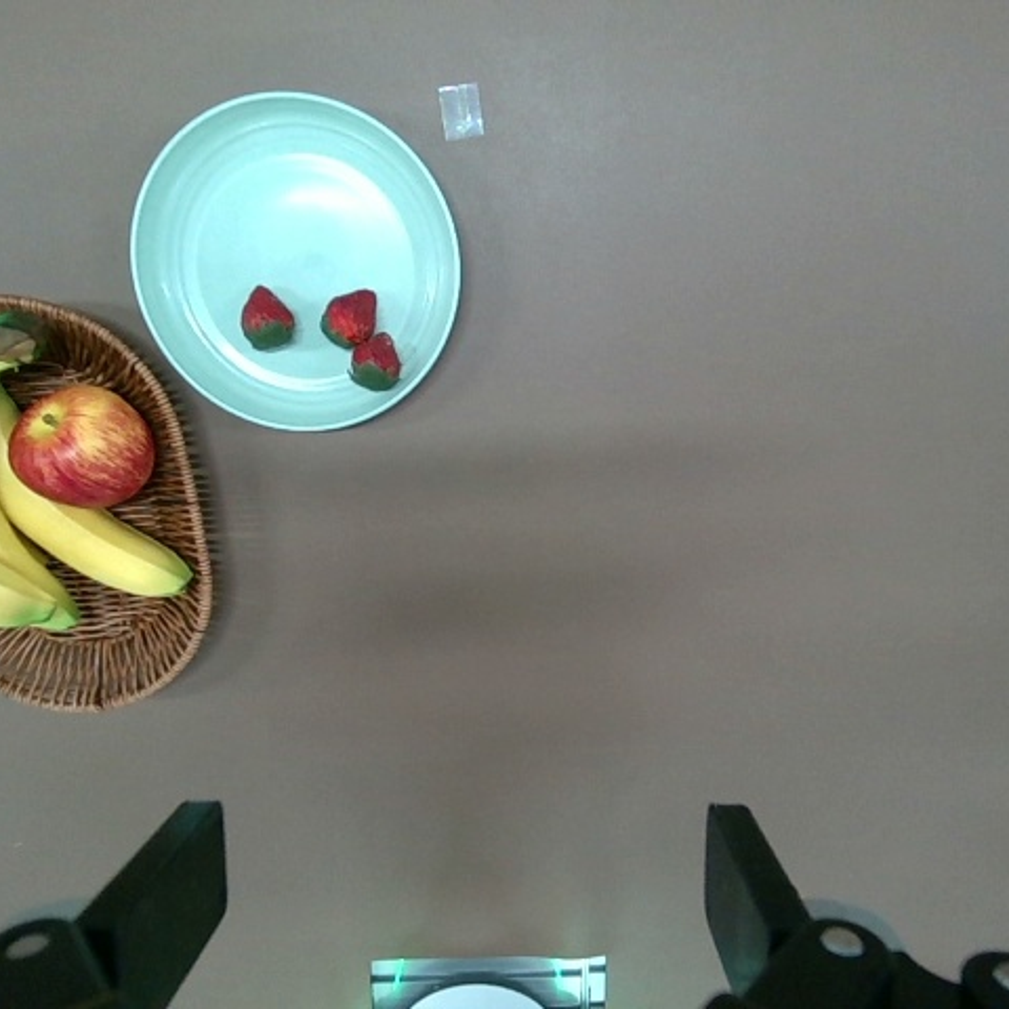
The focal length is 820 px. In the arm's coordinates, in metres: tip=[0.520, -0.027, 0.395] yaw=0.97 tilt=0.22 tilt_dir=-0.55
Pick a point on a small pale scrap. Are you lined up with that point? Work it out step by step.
Small pale scrap: at (461, 112)
Where the gripper would land: (495, 425)
Gap right in the image: about -0.014 m
Gap up in the image: about 0.192 m
Image right, in the arm's axes = (cos(yaw), sin(yaw)) = (cos(0.97), sin(0.97)) = (0.565, 0.825)
Image up, in the arm's axes = (-sin(yaw), cos(yaw)) = (-0.825, 0.565)
Move = gap right * image right + gap up * image up = -0.014 * (0.565, 0.825) + 0.192 * (-0.825, 0.565) = (-0.166, 0.097) m
Target = tip + move = (0.520, -0.027) + (-0.166, 0.097) = (0.354, 0.070) m
Distance to move = sqrt((-0.166)^2 + 0.097^2) = 0.192 m
Lined up (within 0.02 m)? 0.192 >= 0.02, so no
